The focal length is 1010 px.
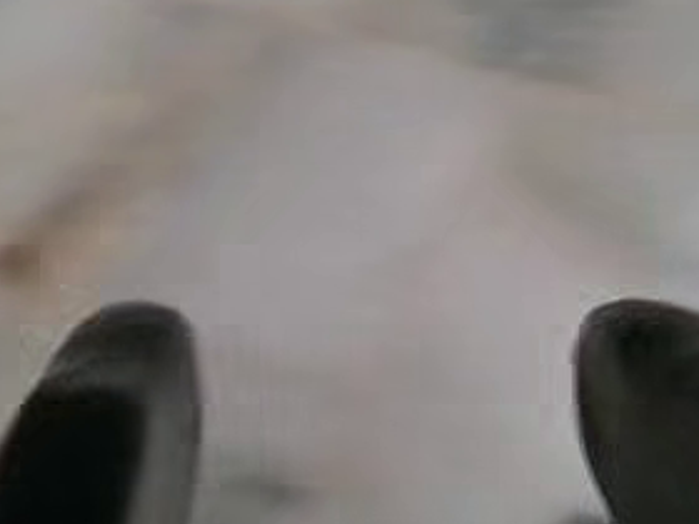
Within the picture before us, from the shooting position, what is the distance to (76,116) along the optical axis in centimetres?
74.6

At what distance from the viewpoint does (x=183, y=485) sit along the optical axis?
82mm

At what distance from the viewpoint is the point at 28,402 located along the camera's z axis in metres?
0.073

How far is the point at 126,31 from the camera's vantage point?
75.5 cm

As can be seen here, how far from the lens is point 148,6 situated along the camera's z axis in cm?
75.7

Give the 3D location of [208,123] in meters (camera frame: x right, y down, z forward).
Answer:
(-0.105, -0.102, 0.739)

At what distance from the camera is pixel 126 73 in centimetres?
74.9

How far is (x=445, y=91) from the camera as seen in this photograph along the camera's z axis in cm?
73.9

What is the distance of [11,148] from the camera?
29.39 inches

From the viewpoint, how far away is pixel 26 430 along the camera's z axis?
68 mm

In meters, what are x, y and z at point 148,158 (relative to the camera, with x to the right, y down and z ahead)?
(-0.149, -0.076, 0.736)

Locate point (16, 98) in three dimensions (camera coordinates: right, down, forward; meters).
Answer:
(-0.255, -0.125, 0.753)
